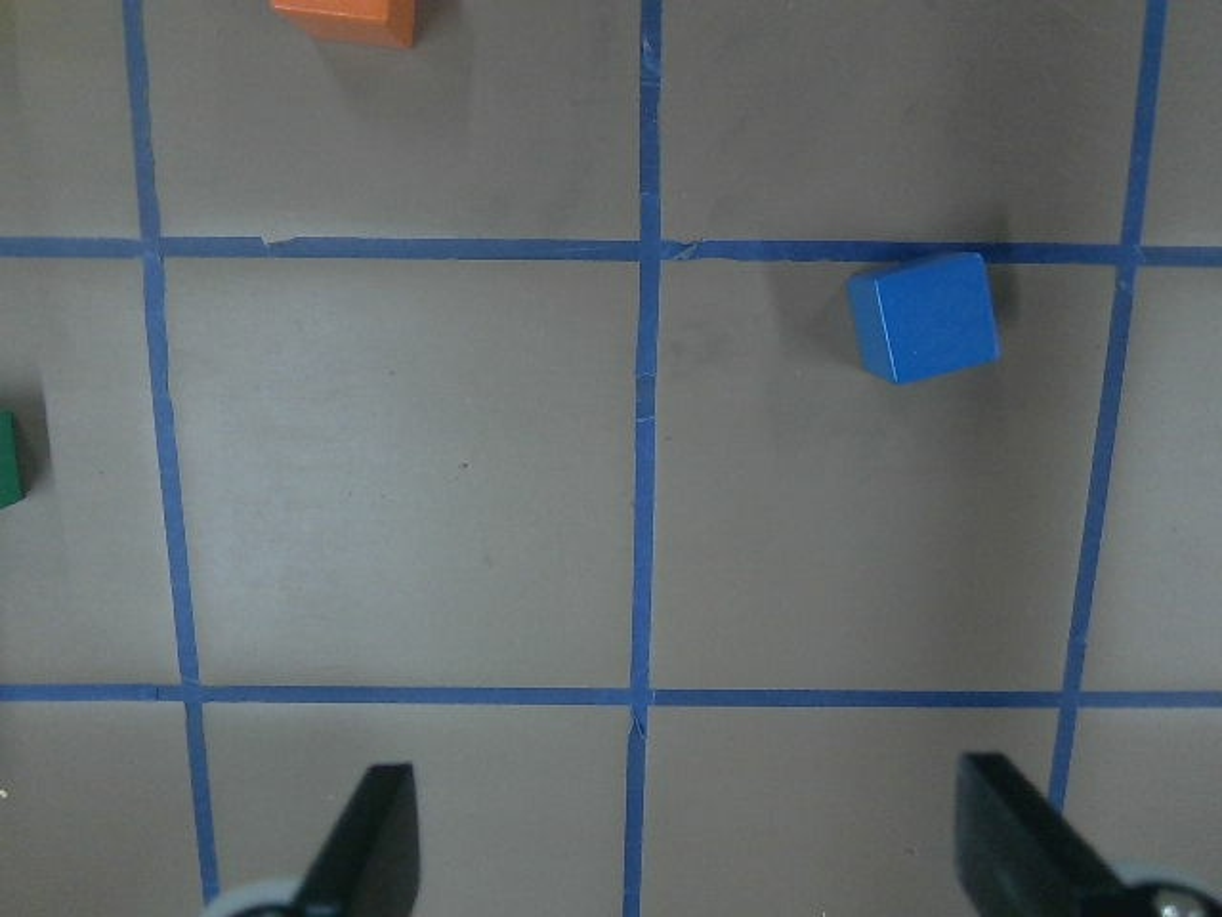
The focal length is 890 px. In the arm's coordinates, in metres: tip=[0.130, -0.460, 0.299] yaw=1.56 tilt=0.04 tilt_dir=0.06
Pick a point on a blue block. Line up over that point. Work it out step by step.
Blue block: pixel (923, 314)
Going straight down, the gripper lands at: (637, 482)
Error right in the image ≈ 0.127 m
Error up in the image ≈ 0.083 m
Image right, in the arm's axes = (cos(yaw), sin(yaw)) = (cos(1.56), sin(1.56)) = (0.011, 1.000)
Image up, in the arm's axes = (-sin(yaw), cos(yaw)) = (-1.000, 0.011)
Move = error right * image right + error up * image up = 0.127 * (0.011, 1.000) + 0.083 * (-1.000, 0.011) = (-0.082, 0.128) m
New position = tip + move = (0.130, -0.460) + (-0.082, 0.128) = (0.048, -0.332) m
Length of the move = sqrt((-0.082)^2 + 0.128^2) = 0.152 m
Lined up before the move (within 0.02 m)? 0.152 >= 0.02, so no
